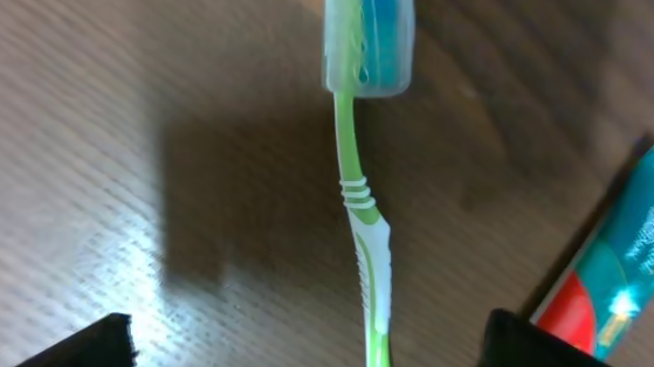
Determine the left-right offset of the toothpaste tube seen at (613, 291) from the fingertips.
Answer:
Right 10.1 centimetres
Say how far the tool tip is from the toothbrush handle seen at (367, 256).
Answer:
3.5 centimetres
how far ahead of the gripper tips is the toothpaste tube seen at (613, 291) along its axis
Answer:
2.4 centimetres
